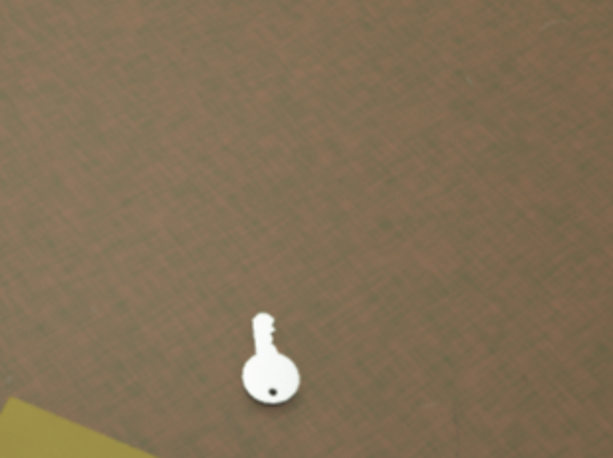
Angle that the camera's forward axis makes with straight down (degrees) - 36 deg
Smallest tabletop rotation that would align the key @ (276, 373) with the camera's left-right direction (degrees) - 74 deg
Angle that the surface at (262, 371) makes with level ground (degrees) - 0 deg
